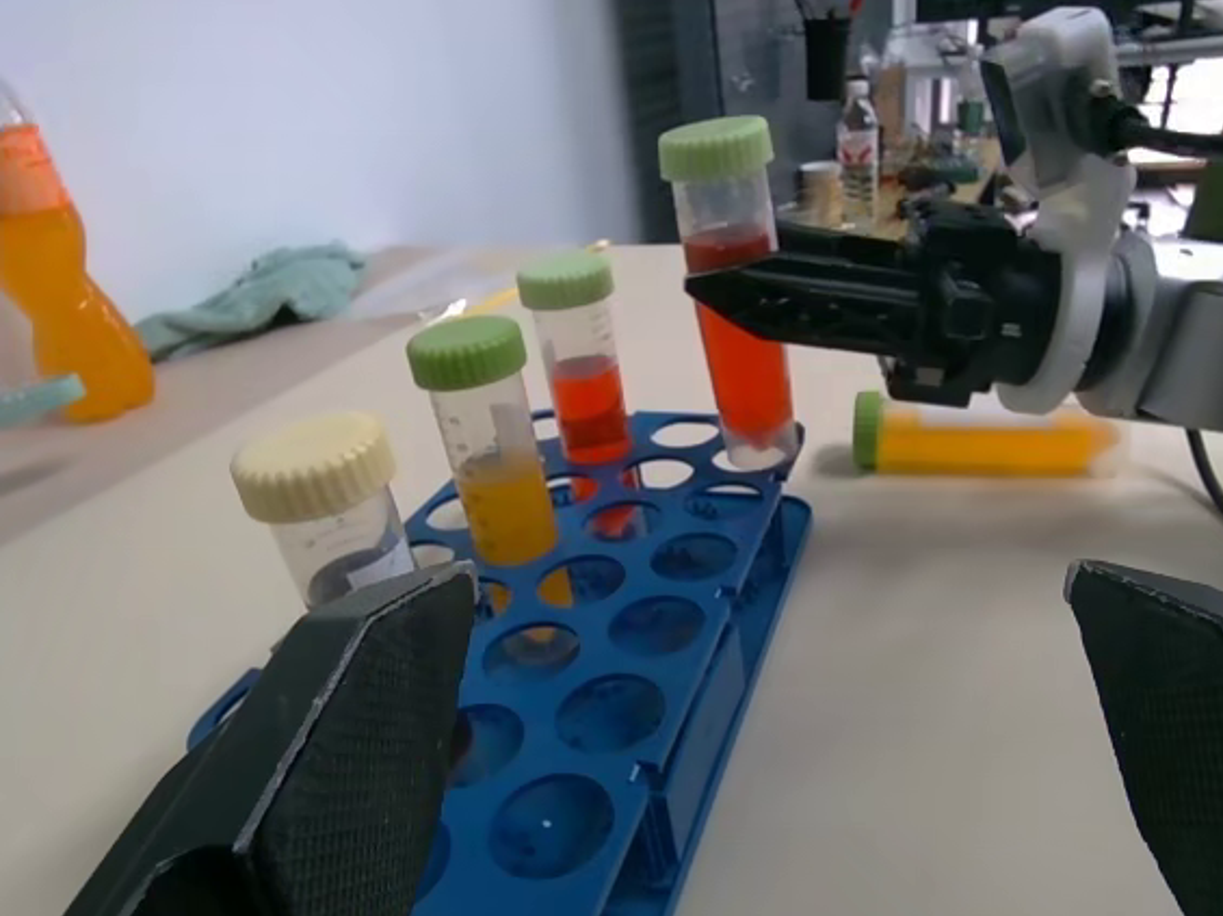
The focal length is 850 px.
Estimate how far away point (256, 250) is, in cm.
78.9
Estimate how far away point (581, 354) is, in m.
0.32
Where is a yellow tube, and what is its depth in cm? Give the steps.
Pixel: (975, 440)
Edge pixels: (853, 430), (1103, 458)
Apparent span = sqrt((1103 - 853)**2 + (458 - 430)**2) = 252 px
Real span ~ 10.9 cm
Depth = focal length * real span / apparent span = 850 * 10.9 / 252 = 36.8 cm
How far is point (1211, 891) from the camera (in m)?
0.07
